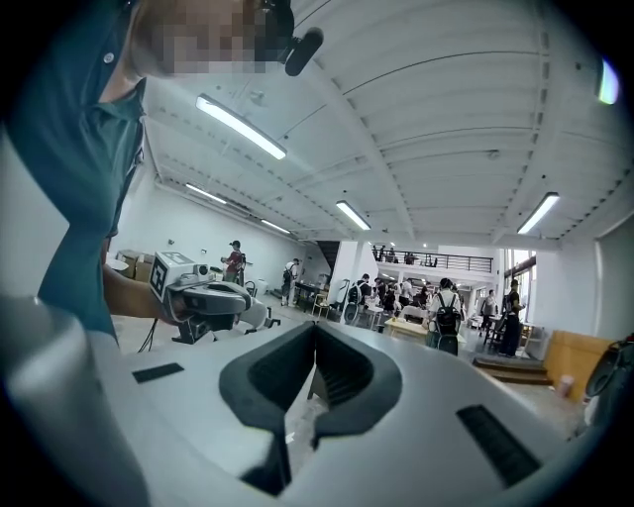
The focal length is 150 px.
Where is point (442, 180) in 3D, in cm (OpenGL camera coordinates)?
(170.2, 96.2, -155.9)

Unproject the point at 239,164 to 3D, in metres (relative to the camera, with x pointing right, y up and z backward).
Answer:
(-1.338, 1.491, -2.186)

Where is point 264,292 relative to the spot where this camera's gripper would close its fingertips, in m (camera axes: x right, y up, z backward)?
(-1.990, -1.533, -5.334)

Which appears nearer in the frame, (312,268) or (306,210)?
(306,210)

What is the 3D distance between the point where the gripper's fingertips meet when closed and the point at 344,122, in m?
1.65

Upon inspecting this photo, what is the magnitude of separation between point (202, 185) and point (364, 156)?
400.8 centimetres

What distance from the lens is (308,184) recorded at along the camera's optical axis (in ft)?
8.72

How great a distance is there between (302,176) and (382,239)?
2.74 m

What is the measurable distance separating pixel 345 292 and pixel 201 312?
5.04 meters

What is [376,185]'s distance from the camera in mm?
2177

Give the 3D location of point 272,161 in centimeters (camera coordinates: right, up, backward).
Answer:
(-72.1, 146.6, -217.3)

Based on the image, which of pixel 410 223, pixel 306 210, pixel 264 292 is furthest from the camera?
pixel 264 292

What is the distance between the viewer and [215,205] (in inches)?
162.90

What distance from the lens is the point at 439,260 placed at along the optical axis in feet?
21.83

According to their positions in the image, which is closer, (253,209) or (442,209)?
(442,209)

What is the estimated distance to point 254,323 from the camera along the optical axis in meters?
1.50

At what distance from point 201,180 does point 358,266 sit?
16.013 ft

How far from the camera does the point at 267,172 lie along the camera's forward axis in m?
2.52

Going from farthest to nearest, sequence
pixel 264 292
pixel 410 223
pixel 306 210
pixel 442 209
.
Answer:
pixel 264 292, pixel 306 210, pixel 410 223, pixel 442 209

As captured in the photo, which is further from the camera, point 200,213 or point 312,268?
point 312,268

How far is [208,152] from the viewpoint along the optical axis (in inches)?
81.39

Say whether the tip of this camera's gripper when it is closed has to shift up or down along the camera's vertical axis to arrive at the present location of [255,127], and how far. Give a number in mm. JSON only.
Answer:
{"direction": "up", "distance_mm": 1353}

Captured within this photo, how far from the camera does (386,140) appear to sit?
1.33m

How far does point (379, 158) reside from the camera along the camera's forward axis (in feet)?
5.07

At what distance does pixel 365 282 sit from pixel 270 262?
343.0cm

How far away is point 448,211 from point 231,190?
4.93 metres

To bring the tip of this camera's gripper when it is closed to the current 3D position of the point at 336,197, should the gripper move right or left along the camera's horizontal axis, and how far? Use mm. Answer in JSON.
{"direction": "right", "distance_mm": 395}
